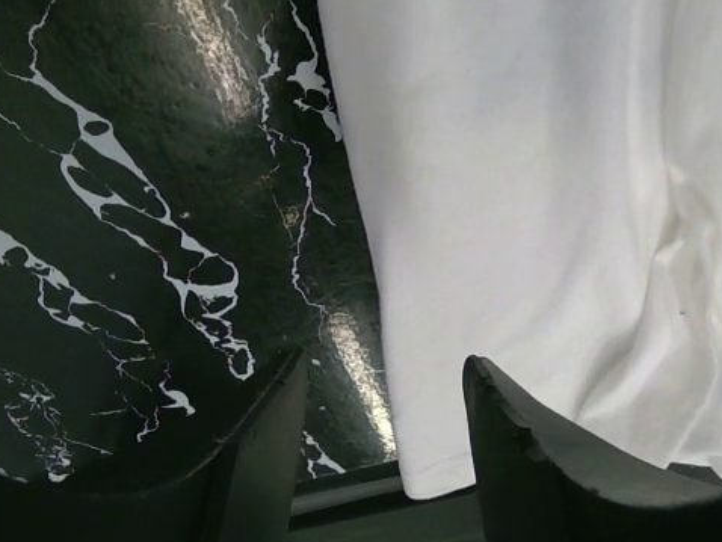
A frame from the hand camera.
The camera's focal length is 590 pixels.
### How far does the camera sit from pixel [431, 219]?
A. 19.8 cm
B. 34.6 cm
A

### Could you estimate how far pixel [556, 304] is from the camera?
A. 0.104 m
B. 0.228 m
B

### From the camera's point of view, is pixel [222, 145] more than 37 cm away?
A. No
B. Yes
A

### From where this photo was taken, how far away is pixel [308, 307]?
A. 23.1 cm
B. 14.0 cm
A

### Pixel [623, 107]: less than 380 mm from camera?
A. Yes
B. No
A

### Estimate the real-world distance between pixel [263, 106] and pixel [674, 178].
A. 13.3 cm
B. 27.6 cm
A

